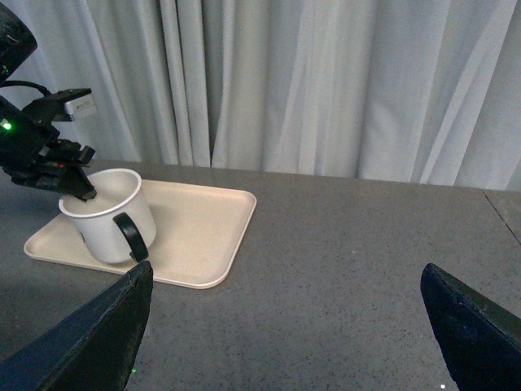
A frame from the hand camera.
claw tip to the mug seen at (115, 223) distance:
33.5 centimetres
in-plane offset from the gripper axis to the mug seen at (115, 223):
left by 18.1 centimetres, down by 14.7 centimetres
